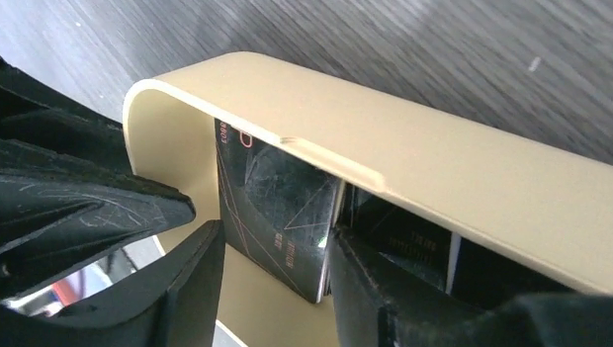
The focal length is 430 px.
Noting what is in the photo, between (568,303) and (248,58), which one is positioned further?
(248,58)

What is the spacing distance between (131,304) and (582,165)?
9.1 centimetres

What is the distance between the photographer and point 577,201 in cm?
7.9

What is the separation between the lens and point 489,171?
0.281 ft

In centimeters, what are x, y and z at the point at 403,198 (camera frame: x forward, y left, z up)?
(7.8, -1.7, -0.4)

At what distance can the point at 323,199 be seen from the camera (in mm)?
137

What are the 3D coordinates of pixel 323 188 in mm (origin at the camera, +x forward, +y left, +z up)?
(135, -5, -5)

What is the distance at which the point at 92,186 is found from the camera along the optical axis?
5.56 inches

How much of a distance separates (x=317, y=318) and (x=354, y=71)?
93mm

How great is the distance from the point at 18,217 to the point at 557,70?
16.6 cm

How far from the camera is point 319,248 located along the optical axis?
0.487ft

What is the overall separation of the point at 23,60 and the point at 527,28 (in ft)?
1.33

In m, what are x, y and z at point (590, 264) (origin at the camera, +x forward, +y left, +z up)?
(0.067, -0.043, -0.014)

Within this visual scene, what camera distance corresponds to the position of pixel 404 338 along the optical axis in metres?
0.05

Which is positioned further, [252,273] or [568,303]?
[252,273]

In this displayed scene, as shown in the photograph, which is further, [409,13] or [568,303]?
[409,13]

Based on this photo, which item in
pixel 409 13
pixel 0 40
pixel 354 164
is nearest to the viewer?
pixel 354 164

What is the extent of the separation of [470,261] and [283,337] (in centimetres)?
7.8

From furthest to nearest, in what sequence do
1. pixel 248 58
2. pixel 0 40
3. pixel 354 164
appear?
pixel 0 40
pixel 248 58
pixel 354 164

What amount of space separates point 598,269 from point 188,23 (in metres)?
0.16

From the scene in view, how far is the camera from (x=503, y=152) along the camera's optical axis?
9.2 centimetres

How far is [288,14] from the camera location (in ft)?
0.44

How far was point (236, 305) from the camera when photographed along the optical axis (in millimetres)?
166
